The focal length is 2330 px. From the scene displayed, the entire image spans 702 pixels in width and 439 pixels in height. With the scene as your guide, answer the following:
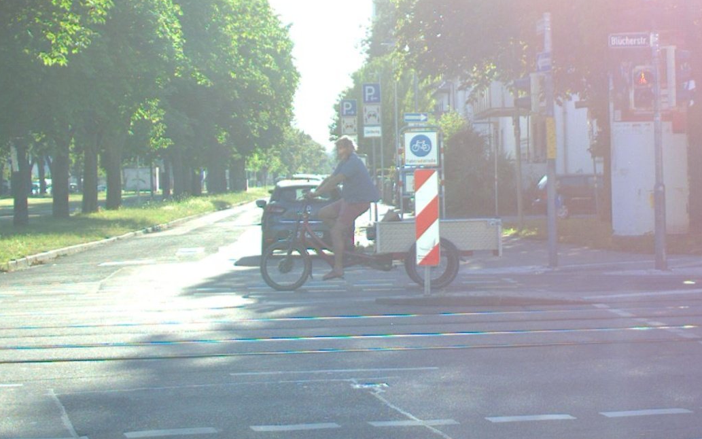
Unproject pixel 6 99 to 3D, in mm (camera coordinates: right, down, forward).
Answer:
(-8991, -3118, 61127)

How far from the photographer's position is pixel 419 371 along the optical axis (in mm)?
16381

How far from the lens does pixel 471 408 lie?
1420cm

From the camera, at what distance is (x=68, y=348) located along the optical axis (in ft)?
62.7

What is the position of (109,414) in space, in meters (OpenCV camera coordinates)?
(-1.47, 1.18, 14.23)

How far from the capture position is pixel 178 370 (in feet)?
55.2

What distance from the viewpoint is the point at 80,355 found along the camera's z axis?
18253 millimetres

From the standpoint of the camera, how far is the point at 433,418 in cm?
1378

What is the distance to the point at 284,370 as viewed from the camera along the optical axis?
16.7 m

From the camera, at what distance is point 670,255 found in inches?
1403

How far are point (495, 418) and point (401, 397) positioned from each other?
1268 mm

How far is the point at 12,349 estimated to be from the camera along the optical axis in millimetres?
19186

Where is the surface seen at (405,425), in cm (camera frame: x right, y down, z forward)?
(31, 118, 1337)
